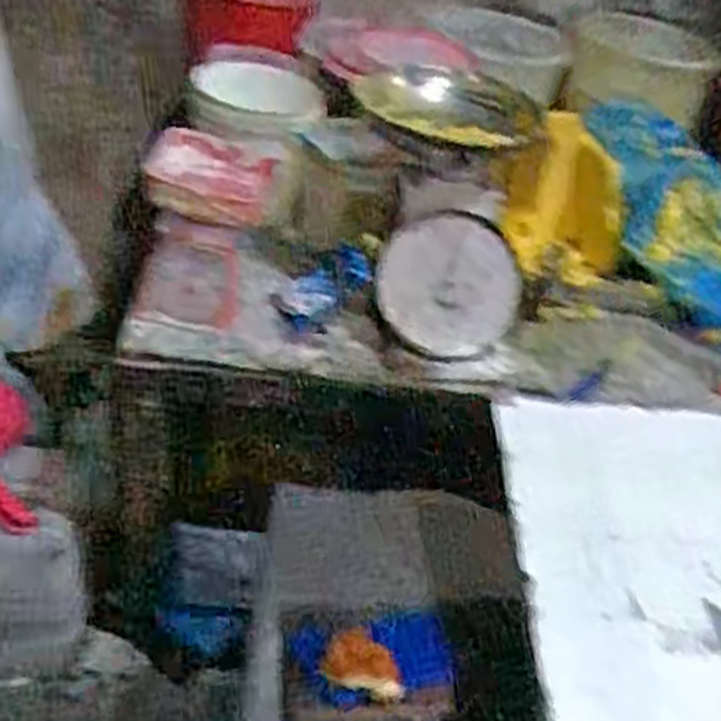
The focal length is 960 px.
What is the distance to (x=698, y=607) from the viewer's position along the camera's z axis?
2.121 ft

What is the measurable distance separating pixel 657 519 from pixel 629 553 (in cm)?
4.1

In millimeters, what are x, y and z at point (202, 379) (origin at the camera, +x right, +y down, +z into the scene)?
(-188, 22, 1159)

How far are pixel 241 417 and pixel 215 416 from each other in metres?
0.063

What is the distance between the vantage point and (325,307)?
3.926 ft

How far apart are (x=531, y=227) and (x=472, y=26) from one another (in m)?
0.319

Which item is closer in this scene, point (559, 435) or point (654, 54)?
point (559, 435)

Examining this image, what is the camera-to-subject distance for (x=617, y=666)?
23.97 inches

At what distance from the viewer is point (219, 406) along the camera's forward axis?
1214 millimetres

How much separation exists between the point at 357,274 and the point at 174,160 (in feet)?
0.857

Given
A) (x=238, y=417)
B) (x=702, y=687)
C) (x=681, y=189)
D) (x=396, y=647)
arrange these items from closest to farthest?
(x=702, y=687), (x=396, y=647), (x=238, y=417), (x=681, y=189)

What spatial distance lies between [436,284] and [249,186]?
278 millimetres

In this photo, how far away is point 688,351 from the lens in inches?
50.95

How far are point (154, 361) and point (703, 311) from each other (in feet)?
2.436

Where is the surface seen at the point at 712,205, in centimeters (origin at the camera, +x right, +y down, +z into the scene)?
(49.3, -21.7, 131.6)

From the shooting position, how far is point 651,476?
72.9 centimetres

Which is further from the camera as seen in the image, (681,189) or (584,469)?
(681,189)

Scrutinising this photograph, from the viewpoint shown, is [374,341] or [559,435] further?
[374,341]

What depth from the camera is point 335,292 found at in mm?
1189

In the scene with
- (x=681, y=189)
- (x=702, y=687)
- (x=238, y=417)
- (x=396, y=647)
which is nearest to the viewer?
(x=702, y=687)

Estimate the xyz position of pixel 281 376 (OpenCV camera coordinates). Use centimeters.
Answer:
(-9.6, 1.9, 117.4)

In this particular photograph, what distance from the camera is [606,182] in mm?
1387

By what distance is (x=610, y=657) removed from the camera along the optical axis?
24.26 inches
